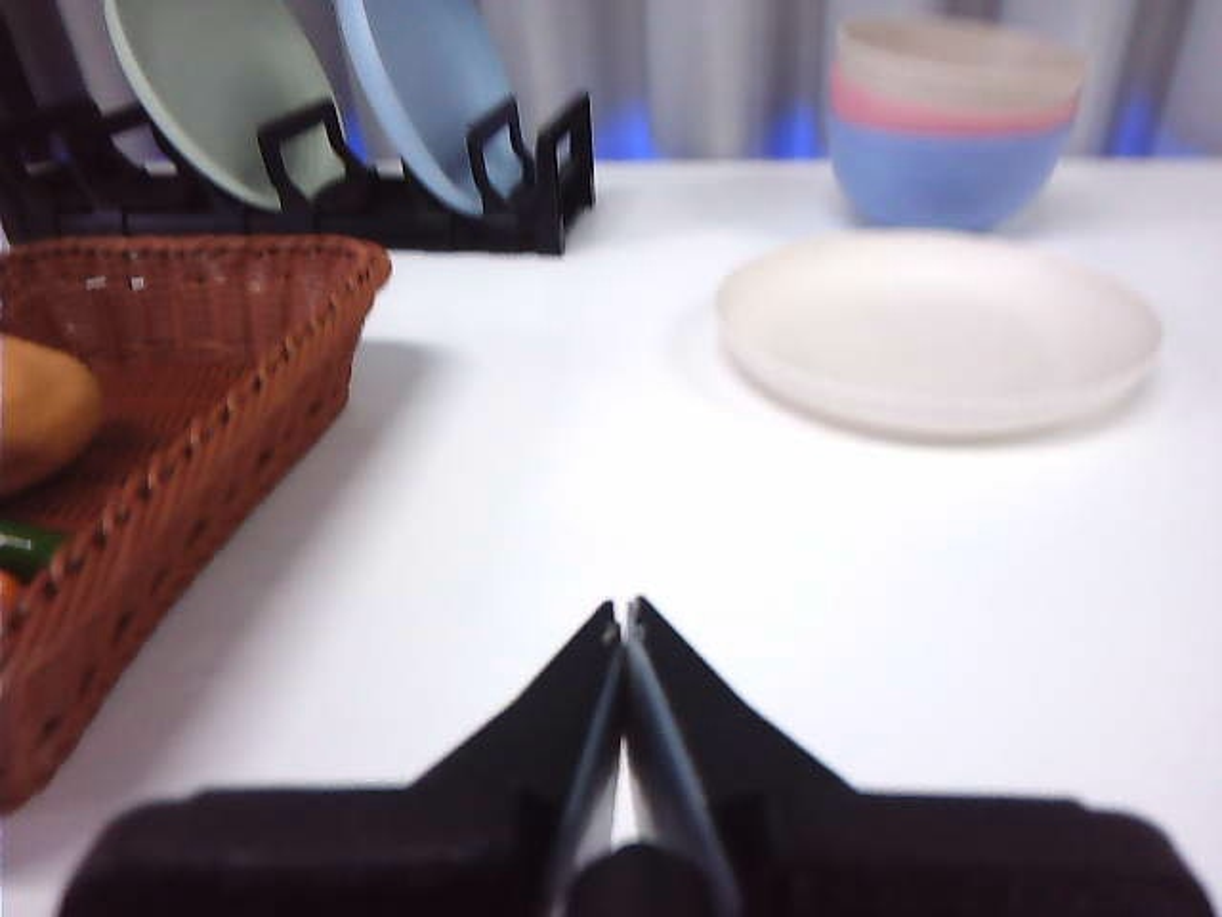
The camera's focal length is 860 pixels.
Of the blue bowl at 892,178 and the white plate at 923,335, the blue bowl is taller.
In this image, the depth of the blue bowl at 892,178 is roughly fifty-two centimetres.
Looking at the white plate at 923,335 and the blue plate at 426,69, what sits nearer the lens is the white plate.
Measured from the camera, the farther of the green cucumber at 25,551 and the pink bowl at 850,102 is the pink bowl.
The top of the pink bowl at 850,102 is nine centimetres above the tabletop.
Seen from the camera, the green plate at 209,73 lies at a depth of fifty-eight centimetres.
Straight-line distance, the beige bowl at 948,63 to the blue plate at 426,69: thirty-five centimetres.
